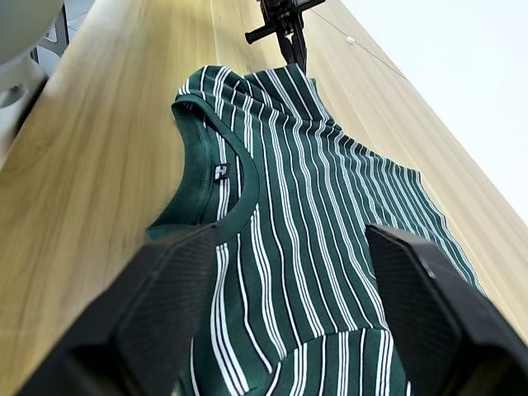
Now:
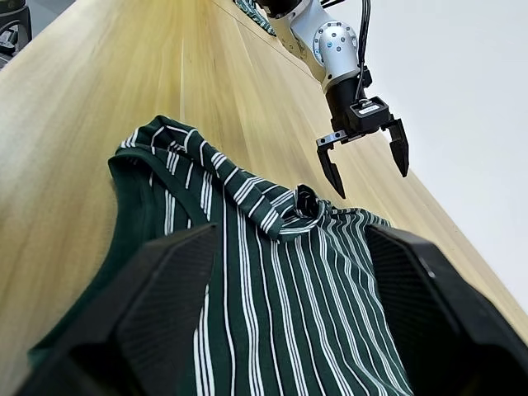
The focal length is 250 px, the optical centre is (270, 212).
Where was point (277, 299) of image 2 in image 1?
[315, 219]
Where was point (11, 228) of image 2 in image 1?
[114, 153]
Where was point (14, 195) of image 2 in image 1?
[111, 131]
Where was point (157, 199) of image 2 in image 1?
[211, 137]
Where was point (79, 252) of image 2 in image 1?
[163, 174]
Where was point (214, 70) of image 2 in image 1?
[242, 23]
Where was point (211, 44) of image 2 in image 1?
out of view
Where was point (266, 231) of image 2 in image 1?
[302, 166]
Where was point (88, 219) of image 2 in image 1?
[164, 151]
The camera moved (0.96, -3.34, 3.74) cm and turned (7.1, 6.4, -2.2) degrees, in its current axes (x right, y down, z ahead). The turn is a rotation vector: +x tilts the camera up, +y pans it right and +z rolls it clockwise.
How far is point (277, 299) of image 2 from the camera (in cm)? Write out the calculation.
Same point in image 1: (315, 219)
Lens distortion: small
Without the rotation = (315, 219) rotated by (-7.1, -6.4, 2.2) degrees = (286, 251)
Shift in y = 251 - 299 = -48 px
Pixels from centre = 251 - 212 = 39 px
Depth = (focal length * move down - pixels from centre * move ahead) / shift = (250 * (-3.34) - 39 * 3.74) / (-48) = (-835 - 145.86) / (-48) = -980.86 / (-48) = 20.4 cm
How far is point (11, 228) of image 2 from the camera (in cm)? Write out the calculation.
Same point in image 1: (114, 153)
Lens distortion: small
Without the rotation = (114, 153) rotated by (-7.1, -6.4, 2.2) degrees = (79, 175)
Shift in x = 79 - 11 = 68 px
Pixels from centre = 79 - 270 = -191 px
Depth = (focal length * move right - pixels from centre * move ahead) / shift = (250 * 0.96 - (-191) * 3.74) / 68 = (240 - (-714.34)) / 68 = 954.34 / 68 = 14.0 cm
